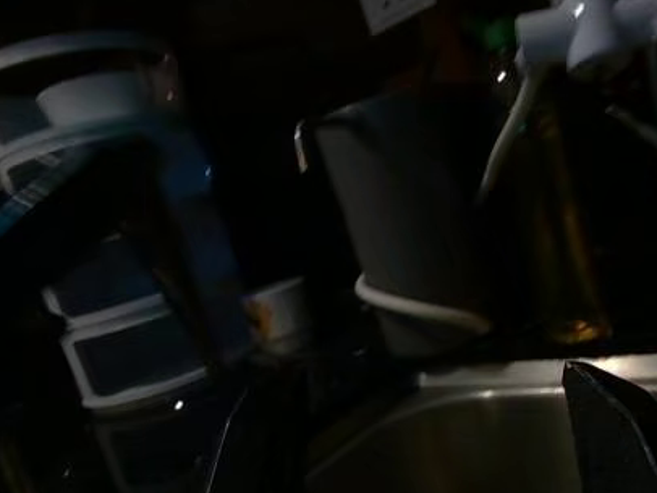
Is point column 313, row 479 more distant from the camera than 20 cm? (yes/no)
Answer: yes
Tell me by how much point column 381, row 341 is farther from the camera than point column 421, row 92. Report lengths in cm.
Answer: Approximately 16.3 cm.
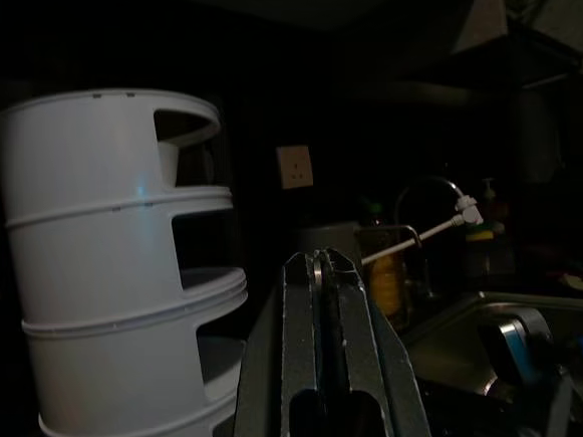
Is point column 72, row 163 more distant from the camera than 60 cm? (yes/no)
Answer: no
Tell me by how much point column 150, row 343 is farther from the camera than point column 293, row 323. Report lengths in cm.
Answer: Approximately 28.0 cm.
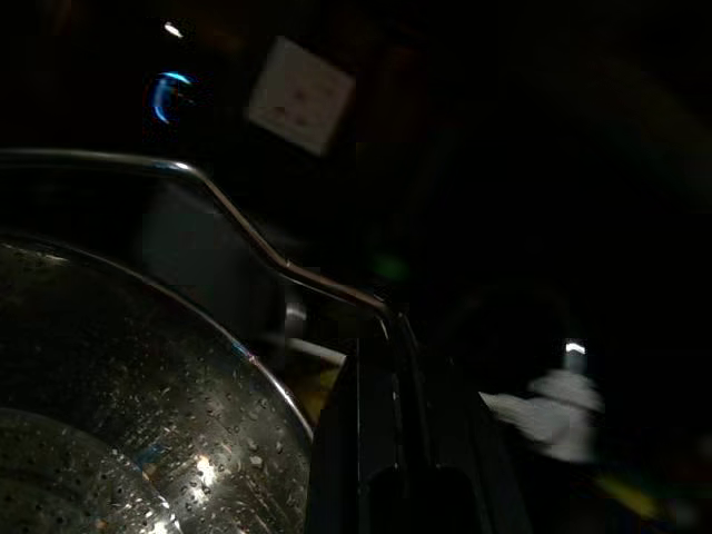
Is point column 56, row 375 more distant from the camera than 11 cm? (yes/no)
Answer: yes
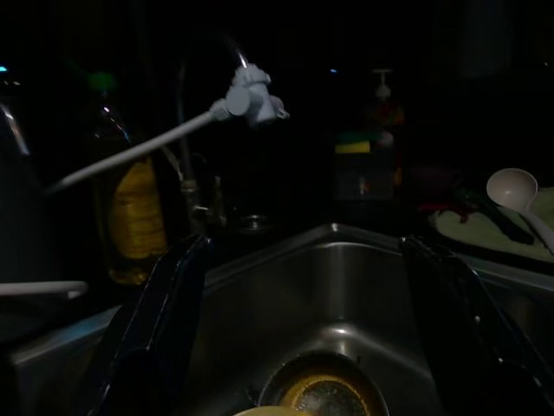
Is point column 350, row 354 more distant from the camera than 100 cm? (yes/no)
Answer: no
